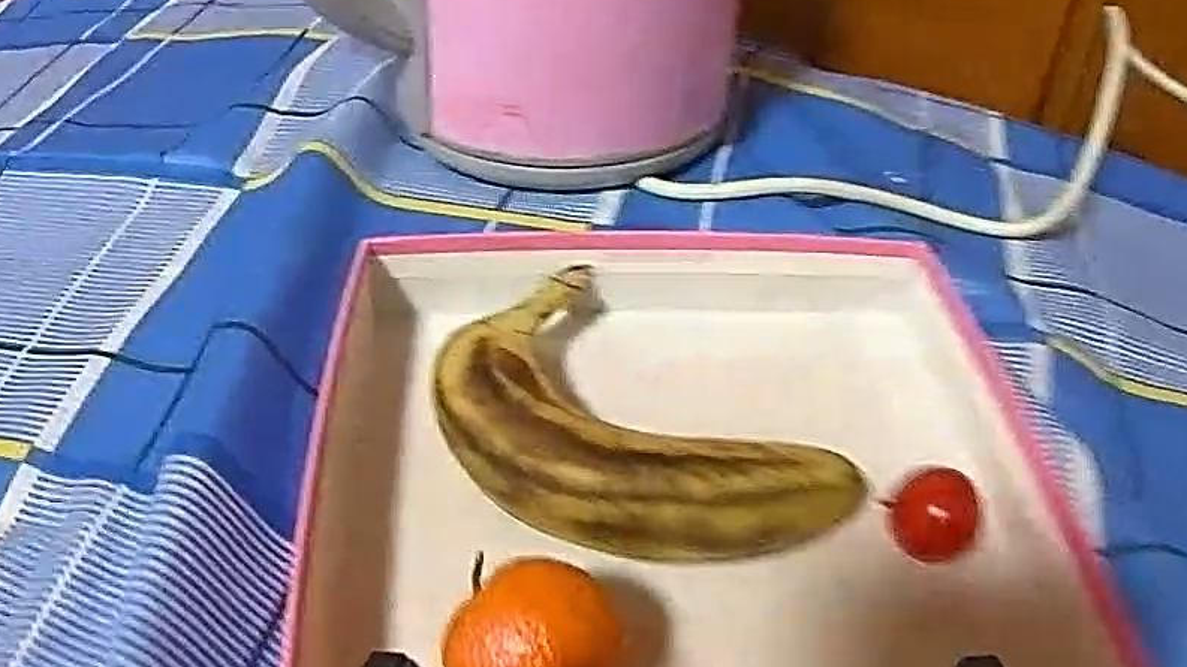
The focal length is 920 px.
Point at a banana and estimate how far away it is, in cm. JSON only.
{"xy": [575, 476], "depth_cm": 21.7}
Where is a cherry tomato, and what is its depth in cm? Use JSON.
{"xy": [931, 516], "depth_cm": 22.8}
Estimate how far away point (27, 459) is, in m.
0.231
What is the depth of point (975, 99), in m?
0.486
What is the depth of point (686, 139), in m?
0.356
